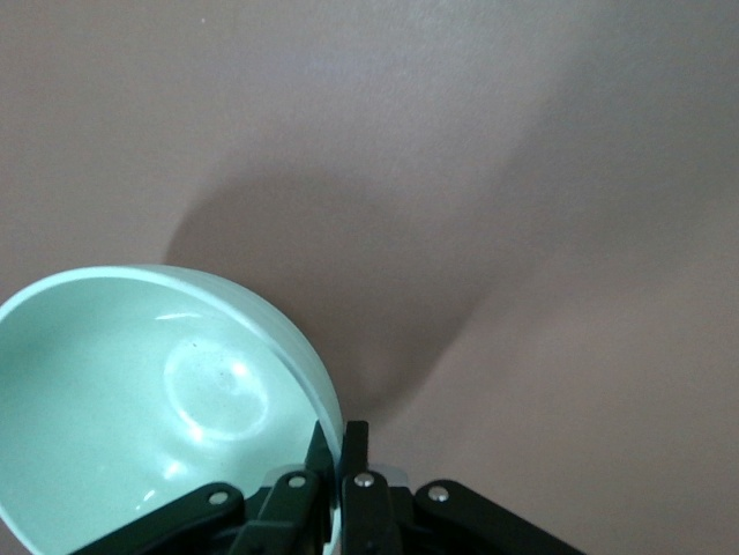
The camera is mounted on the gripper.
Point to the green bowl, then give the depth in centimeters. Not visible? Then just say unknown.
151,405, 19 cm

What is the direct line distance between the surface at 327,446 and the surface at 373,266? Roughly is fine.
8 cm

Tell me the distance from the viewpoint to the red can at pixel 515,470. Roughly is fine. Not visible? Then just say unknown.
unknown

